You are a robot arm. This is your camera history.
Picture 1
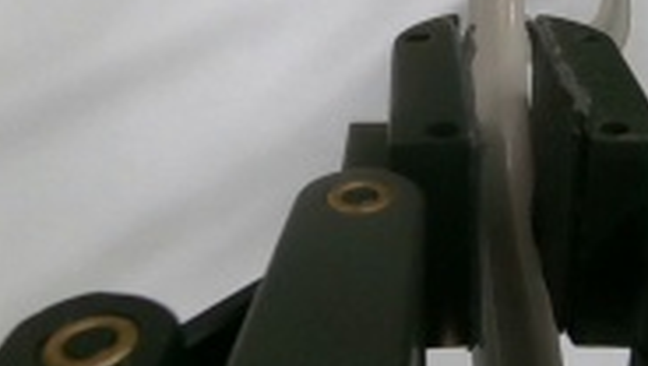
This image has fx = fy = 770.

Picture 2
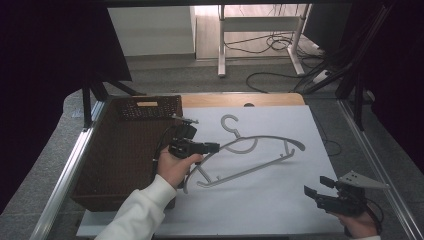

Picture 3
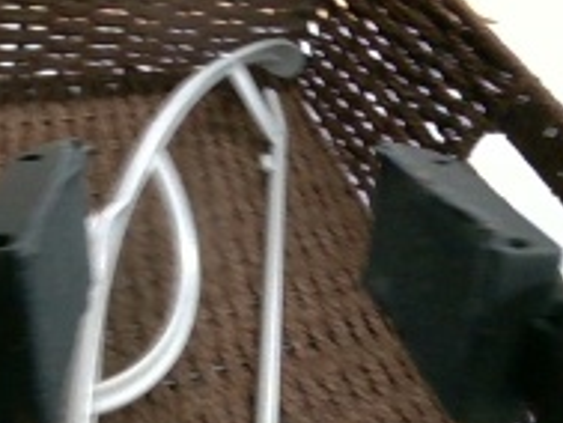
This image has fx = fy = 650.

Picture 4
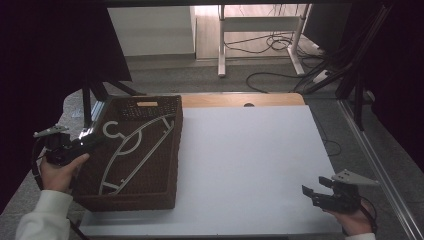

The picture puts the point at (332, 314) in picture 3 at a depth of 316 mm.
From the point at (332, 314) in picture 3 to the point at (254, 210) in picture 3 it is 69 mm.
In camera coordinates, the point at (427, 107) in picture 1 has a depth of 94 mm.
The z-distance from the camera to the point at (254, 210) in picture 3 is 343 mm.
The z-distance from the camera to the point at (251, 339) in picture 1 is 63 mm.
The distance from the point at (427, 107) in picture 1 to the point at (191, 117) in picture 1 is 193 mm.
